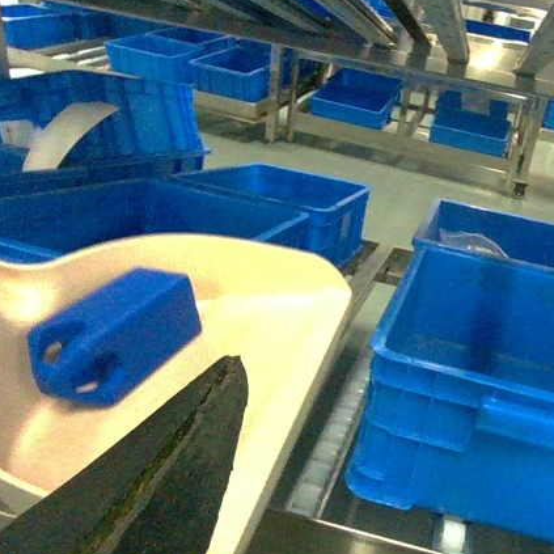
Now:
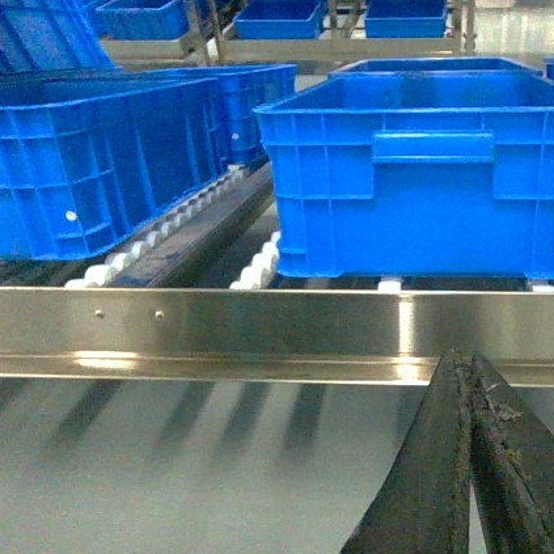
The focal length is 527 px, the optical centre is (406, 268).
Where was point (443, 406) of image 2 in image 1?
on the gripper
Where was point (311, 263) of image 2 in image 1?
[384, 490]
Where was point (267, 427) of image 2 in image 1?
out of view
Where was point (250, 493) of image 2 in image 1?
out of view
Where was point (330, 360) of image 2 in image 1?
out of view
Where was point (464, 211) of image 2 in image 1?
[547, 484]
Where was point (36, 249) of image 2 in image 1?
hidden
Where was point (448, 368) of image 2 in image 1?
on the gripper
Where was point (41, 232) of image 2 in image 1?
hidden
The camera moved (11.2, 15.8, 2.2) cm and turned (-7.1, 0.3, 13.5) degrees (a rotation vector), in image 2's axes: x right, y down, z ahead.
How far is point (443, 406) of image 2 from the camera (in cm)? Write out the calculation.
Same point in image 1: it moves with the camera, so can't triangulate
Depth by eye ≈ 8.1 cm
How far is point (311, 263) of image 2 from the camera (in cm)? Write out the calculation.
Same point in image 1: (384, 490)
Lens distortion: small
Corrected for the turn = (384, 490) rotated by (7.1, -0.3, -13.5) degrees = (425, 416)
Shift in y = 416 - 263 = 153 px
Pixels from centre = 416 - 268 = 148 px
Depth = (focal length × move down - pixels from centre × move ahead) / shift = (527 × 15.8 - 148 × 2.2) / 153 = (8326.6 - 325.6) / 153 = 8001 / 153 = 52.3 cm
